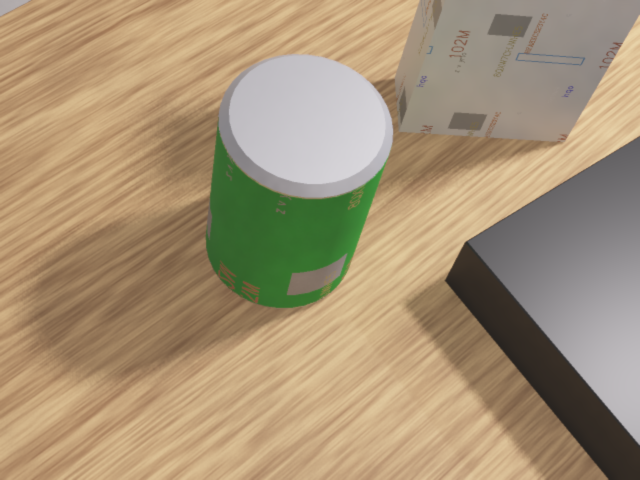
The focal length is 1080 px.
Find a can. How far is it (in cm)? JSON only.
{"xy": [294, 178], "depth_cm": 43.6}
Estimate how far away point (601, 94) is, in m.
0.628
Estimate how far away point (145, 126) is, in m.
0.571
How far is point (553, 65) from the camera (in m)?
0.546
